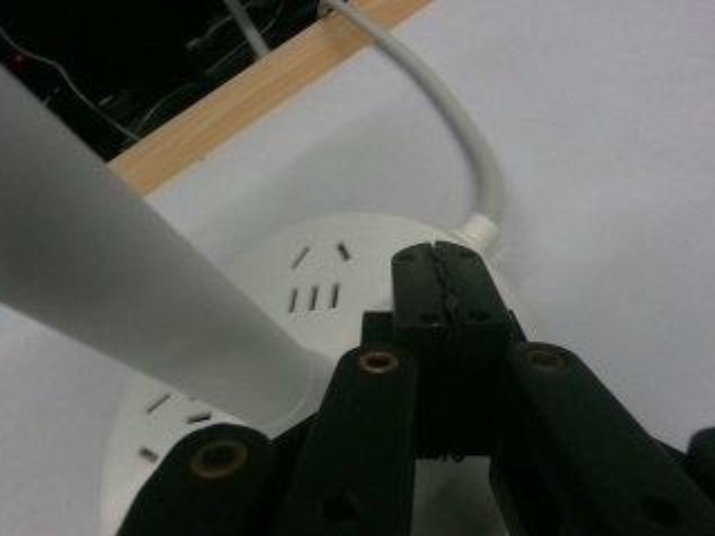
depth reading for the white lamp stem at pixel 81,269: 66mm
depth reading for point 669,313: 125mm
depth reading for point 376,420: 61mm
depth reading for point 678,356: 118mm
